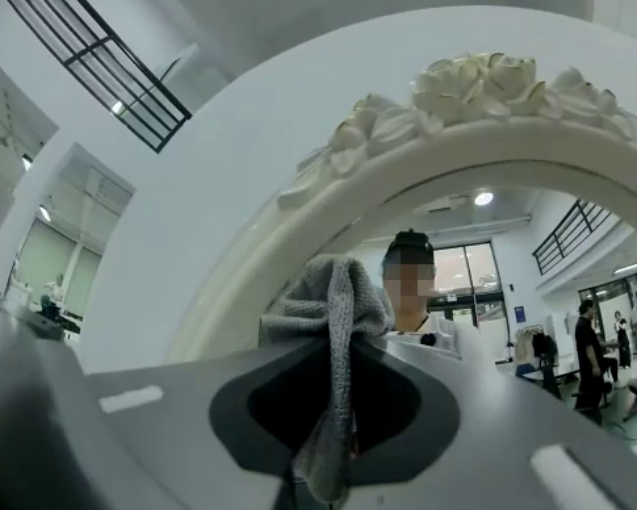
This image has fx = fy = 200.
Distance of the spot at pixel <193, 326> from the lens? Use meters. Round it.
Approximately 0.14 m
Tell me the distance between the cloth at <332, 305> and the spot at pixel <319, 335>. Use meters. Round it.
Approximately 0.02 m
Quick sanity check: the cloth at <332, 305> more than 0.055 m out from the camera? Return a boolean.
True
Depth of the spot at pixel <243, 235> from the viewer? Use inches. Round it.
Approximately 6 in
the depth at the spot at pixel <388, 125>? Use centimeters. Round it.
Approximately 11 cm
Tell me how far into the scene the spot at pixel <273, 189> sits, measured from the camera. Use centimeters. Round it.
Approximately 15 cm
